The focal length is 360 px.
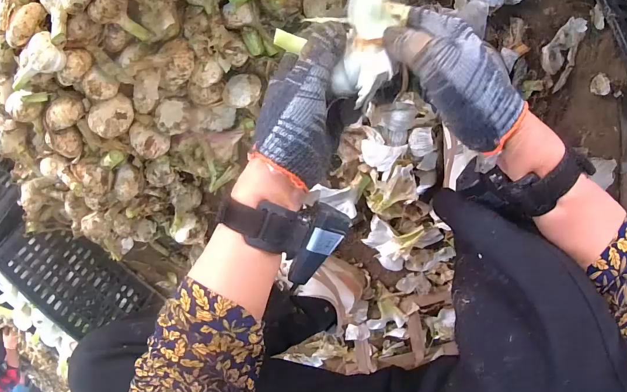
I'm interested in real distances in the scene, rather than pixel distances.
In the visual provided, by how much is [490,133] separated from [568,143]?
0.346m

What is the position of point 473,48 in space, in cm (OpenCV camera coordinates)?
(10.5, -8.9, 19.9)

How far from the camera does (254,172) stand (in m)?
0.265

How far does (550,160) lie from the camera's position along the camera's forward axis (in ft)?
0.670

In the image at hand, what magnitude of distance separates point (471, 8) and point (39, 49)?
0.471 m

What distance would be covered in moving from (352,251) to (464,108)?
42.0 cm

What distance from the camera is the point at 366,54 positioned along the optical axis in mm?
243

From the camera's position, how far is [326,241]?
11.84 inches

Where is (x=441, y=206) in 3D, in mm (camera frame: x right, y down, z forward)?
(114, 12, 307)

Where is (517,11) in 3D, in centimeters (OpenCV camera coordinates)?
(25.6, -20.9, 34.2)

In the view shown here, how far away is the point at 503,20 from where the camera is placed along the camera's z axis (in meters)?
0.354

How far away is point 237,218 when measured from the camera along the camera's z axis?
26.6 cm

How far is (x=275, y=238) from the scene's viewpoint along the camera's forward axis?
27.0 centimetres

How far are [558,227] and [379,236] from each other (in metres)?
0.343

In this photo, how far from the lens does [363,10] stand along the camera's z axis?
0.756 feet

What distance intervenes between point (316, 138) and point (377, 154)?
17.7 cm

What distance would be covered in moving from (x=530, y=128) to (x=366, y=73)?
12.3 centimetres

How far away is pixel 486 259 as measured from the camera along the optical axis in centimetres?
24.3
